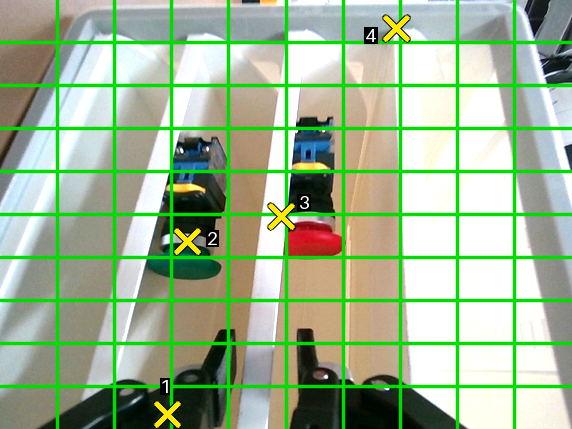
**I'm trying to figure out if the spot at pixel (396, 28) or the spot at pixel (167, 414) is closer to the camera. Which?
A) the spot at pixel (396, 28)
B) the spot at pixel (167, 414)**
B) the spot at pixel (167, 414)

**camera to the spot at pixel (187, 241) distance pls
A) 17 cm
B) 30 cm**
A) 17 cm

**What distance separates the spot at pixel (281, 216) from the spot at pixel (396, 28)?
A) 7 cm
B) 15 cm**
B) 15 cm

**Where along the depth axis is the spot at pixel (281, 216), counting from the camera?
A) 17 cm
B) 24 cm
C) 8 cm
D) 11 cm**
A) 17 cm

